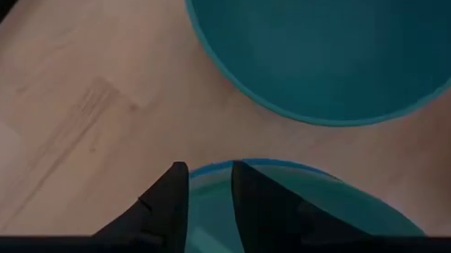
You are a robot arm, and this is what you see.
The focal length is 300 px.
Left of the end effector or right of it, where's the teal bowl at (x=330, y=38)? Tell me briefly. Right.
What's the distance from my viewpoint to the teal bowl at (x=330, y=38)? Tell me briefly. 7.6 inches or so.
Vertically, in the gripper's view, how far is the teal bowl at (x=330, y=38) from the jaws' center line? Tell me briefly. Should be 1.6 inches up.
